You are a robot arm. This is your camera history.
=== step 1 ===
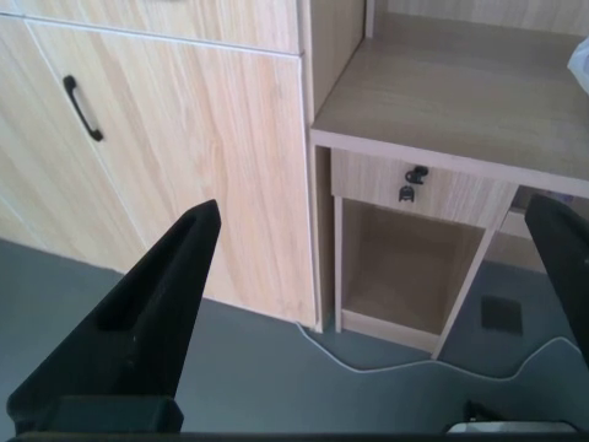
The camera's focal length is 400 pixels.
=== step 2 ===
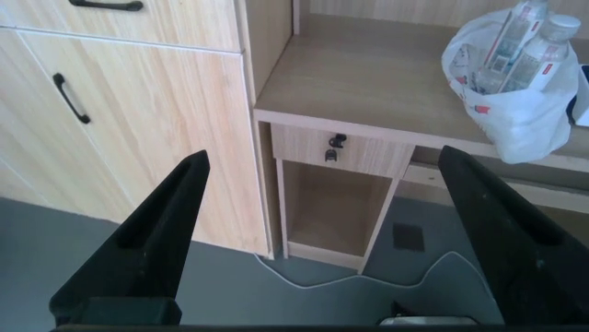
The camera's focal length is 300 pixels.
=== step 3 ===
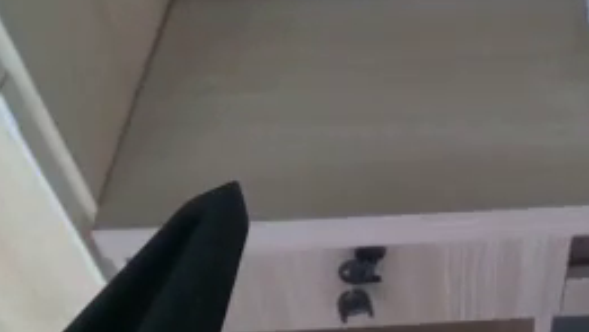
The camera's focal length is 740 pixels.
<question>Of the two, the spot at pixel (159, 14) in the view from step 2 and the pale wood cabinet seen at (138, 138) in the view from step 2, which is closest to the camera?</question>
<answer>Going with the spot at pixel (159, 14) in the view from step 2.</answer>
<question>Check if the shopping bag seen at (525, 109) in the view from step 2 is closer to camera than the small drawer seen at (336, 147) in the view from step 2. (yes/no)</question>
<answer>Yes</answer>
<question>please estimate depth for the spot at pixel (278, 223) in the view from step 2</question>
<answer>Roughly 0.888 metres from the viewpoint.</answer>
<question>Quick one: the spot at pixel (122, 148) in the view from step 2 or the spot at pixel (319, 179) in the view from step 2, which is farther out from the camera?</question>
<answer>The spot at pixel (319, 179) in the view from step 2 is farther.</answer>
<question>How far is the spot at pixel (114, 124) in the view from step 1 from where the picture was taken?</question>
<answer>The depth is 0.710 metres.</answer>
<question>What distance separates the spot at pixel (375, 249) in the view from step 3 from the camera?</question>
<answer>It's about 0.469 metres away.</answer>
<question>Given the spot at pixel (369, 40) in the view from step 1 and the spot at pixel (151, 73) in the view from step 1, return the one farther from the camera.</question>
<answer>the spot at pixel (369, 40) in the view from step 1</answer>
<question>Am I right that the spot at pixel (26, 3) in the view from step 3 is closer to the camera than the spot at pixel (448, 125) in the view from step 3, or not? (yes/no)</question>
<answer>Yes</answer>
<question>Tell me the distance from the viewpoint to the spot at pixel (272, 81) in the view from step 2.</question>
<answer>That's 0.592 metres.</answer>
